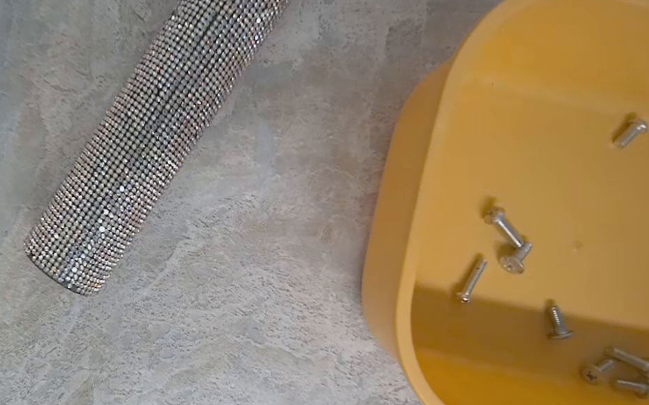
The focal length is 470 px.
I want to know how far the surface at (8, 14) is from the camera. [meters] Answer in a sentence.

The distance between the lens and the surface at (8, 14) is 0.192 m.

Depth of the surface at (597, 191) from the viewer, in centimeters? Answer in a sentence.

In camera coordinates, the surface at (597, 191) has a depth of 27.9 cm.

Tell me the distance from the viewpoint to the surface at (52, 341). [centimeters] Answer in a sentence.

The surface at (52, 341) sits 19.7 cm from the camera.

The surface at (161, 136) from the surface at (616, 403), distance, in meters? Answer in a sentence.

The distance from the surface at (161, 136) to the surface at (616, 403) is 0.260 m.

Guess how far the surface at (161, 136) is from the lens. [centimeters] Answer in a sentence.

The surface at (161, 136) has a depth from the camera of 18.2 cm.

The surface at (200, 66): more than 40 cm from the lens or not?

no

